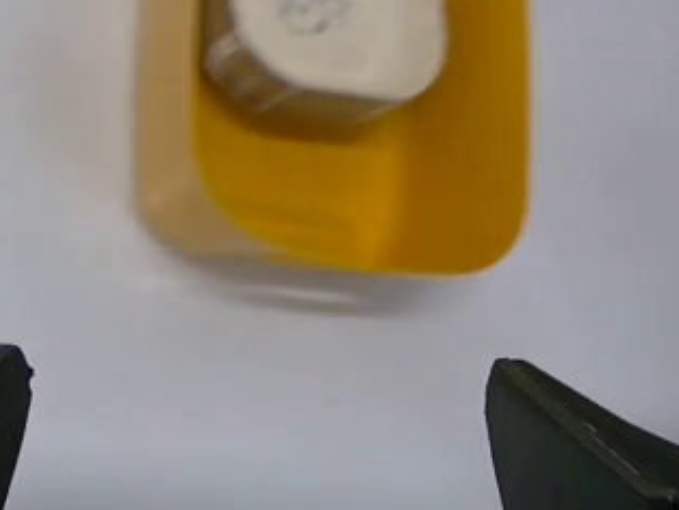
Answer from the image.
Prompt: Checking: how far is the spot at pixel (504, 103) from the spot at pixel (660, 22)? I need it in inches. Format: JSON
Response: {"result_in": 12.8}

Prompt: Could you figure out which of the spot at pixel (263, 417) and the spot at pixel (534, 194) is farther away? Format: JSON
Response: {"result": "spot at pixel (534, 194)"}

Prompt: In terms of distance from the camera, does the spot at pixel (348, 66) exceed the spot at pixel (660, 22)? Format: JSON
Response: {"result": false}

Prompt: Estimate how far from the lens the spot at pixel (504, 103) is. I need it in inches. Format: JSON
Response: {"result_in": 20.2}

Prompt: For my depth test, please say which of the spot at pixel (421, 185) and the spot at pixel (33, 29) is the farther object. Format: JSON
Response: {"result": "spot at pixel (421, 185)"}

